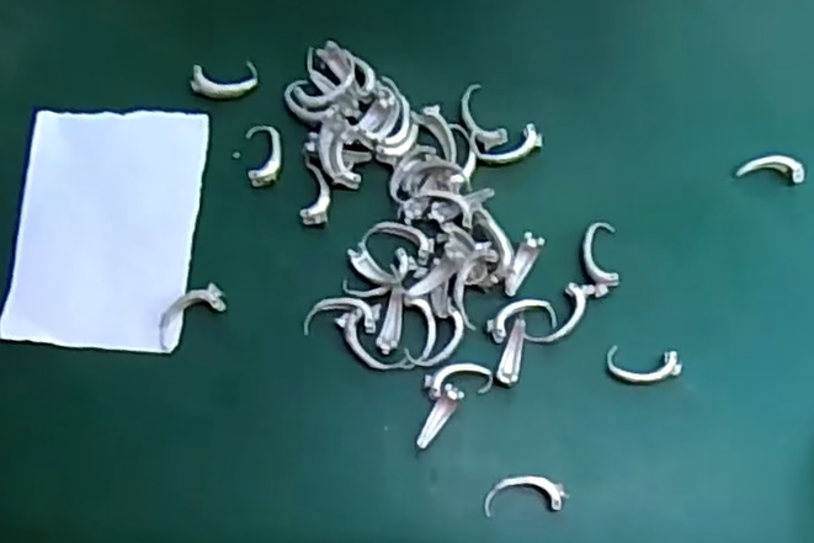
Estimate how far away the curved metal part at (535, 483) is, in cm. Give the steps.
Endpoints: (483, 500), (567, 494)
Actual size ≈ 2.4 cm
Size in the image = √((567 - 483)² + (500 - 494)²) = 84 px
Focal length ≈ 810 px
Depth = focal length · actual size / size in the image = 810 · 2.4 / 84 = 23.1 cm
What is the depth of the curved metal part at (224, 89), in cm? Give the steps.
Endpoints: (189, 85), (259, 79)
Actual size ≈ 2.2 cm
Size in the image = √((259 - 189)² + (85 - 79)²) = 70 px
Depth = focal length · actual size / size in the image = 810 · 2.2 / 70 = 25.5 cm
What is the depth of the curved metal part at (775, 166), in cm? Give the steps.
Endpoints: (738, 167), (805, 177)
Actual size ≈ 2.1 cm
Size in the image = √((805 - 738)² + (177 - 167)²) = 68 px
Depth = focal length · actual size / size in the image = 810 · 2.1 / 68 = 25.0 cm
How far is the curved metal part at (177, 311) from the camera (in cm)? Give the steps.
Endpoints: (158, 336), (222, 291)
Actual size ≈ 2.3 cm
Size in the image = √((222 - 158)² + (336 - 291)²) = 78 px
Depth = focal length · actual size / size in the image = 810 · 2.3 / 78 = 23.9 cm
